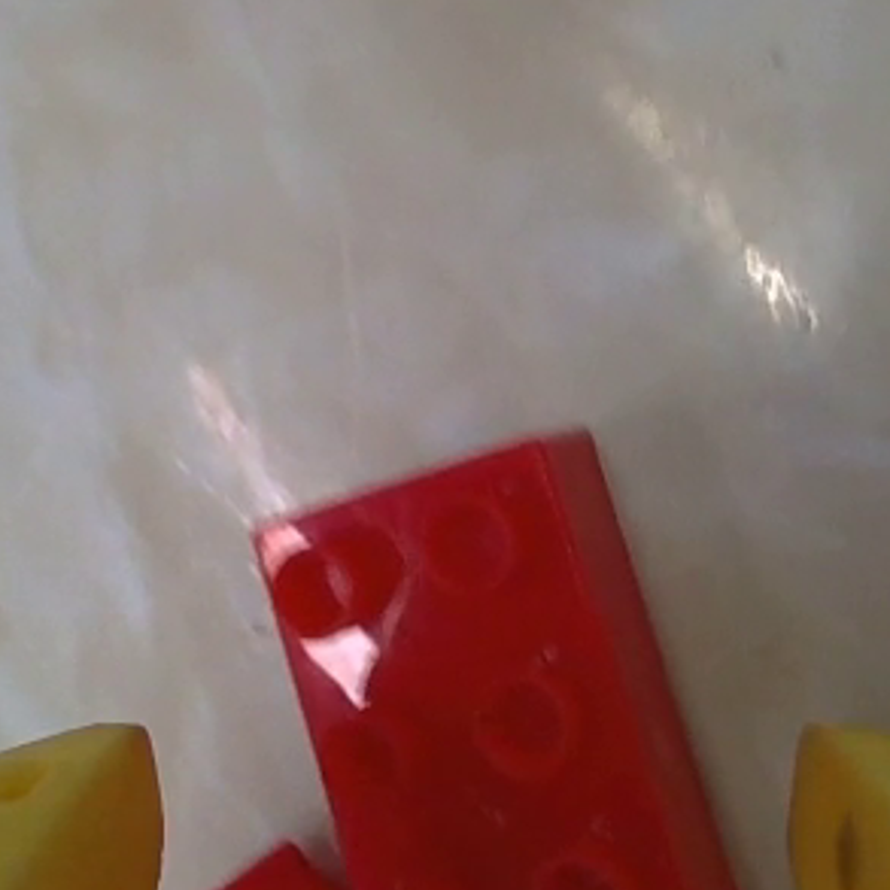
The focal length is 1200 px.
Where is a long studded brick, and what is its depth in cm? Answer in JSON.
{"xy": [514, 763], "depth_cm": 10.6}
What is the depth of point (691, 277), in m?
0.124
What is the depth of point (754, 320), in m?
0.121
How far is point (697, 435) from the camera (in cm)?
12.3
